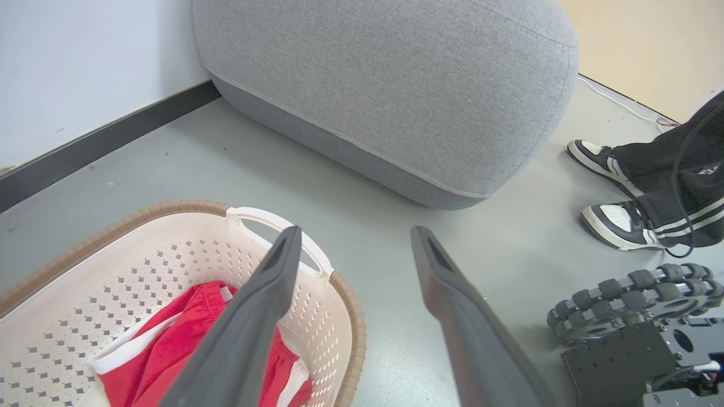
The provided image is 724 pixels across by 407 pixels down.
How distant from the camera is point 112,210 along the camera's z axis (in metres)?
0.38

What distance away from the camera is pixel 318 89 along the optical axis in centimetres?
39.0

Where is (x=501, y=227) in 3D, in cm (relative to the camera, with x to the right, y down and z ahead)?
(28.6, 6.5, 56.1)

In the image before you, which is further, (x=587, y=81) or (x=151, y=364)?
(x=587, y=81)

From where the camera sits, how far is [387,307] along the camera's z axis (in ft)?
1.26

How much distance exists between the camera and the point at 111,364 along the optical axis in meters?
0.24

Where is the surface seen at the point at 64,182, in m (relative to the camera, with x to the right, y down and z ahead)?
(-0.444, -0.020, 0.389)

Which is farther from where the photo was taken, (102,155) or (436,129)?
(102,155)

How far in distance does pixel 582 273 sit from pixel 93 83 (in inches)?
35.08

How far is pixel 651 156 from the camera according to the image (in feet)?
2.24

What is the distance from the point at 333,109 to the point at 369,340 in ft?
1.04

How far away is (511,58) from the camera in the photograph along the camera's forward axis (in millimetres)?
291

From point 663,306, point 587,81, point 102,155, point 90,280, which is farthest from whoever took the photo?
point 587,81

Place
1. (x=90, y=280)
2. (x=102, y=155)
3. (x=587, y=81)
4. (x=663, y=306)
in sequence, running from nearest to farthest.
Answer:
(x=90, y=280) → (x=663, y=306) → (x=102, y=155) → (x=587, y=81)

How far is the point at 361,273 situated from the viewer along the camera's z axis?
0.41 meters

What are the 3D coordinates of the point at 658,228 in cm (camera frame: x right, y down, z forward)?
(64.0, 7.0, 56.5)

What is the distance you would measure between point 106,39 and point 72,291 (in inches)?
14.13

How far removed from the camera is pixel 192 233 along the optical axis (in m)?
0.26

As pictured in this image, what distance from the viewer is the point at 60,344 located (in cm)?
20.4

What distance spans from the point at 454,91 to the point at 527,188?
487 mm

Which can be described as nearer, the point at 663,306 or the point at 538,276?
the point at 663,306

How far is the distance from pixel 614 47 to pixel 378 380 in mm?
2007

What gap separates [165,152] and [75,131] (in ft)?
0.39
